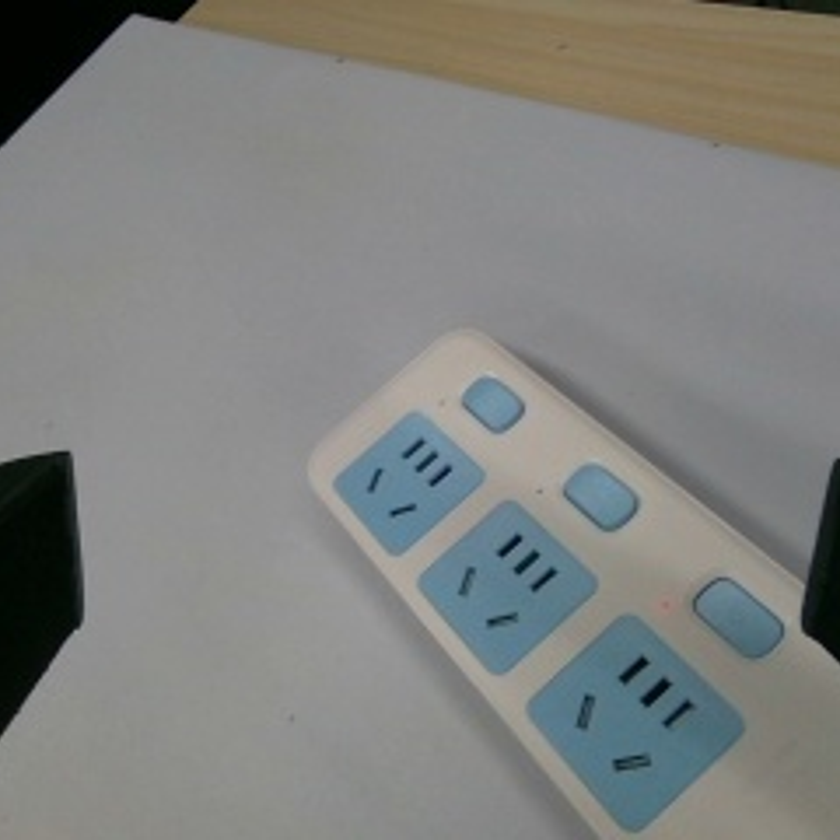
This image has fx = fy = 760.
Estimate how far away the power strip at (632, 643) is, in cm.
17.4
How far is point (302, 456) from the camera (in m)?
0.271
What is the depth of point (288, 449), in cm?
27.4
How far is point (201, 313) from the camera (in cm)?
33.0
